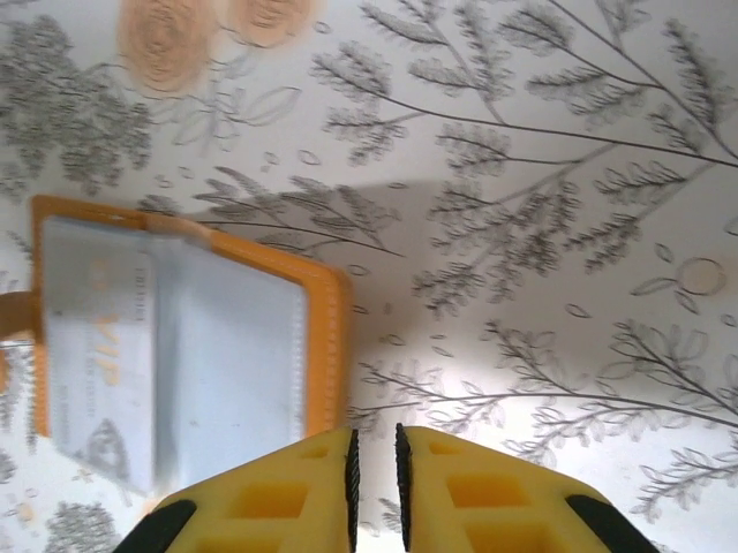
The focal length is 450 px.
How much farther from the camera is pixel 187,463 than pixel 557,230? 1.6 inches
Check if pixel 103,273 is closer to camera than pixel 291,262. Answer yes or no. no
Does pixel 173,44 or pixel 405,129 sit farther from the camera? pixel 173,44
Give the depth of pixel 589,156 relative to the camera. 4.3 inches
